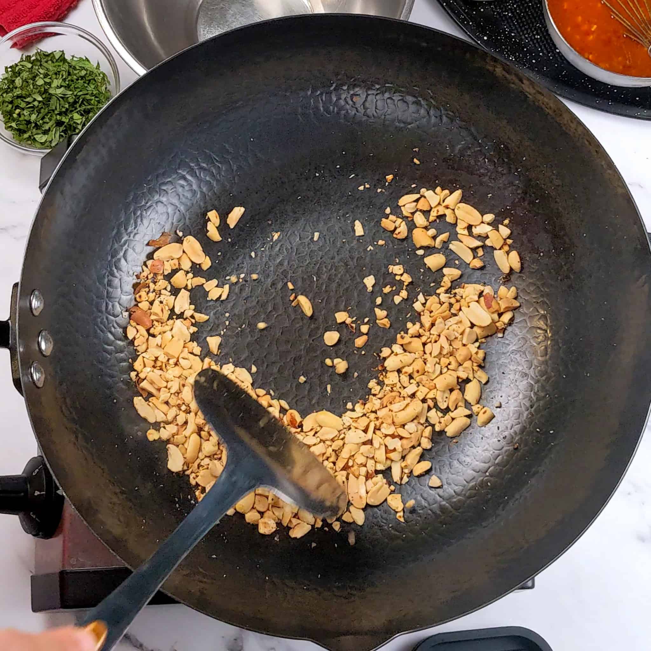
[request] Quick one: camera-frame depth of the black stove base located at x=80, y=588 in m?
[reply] ~0.632 m.
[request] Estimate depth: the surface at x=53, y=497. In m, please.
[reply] ~0.649 m.
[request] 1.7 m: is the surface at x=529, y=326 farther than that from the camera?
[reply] No.
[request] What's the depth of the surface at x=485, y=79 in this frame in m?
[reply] ~0.677 m.
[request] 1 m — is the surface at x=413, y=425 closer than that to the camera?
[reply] Yes.
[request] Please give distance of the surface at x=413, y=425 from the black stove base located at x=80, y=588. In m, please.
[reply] ~0.251 m.
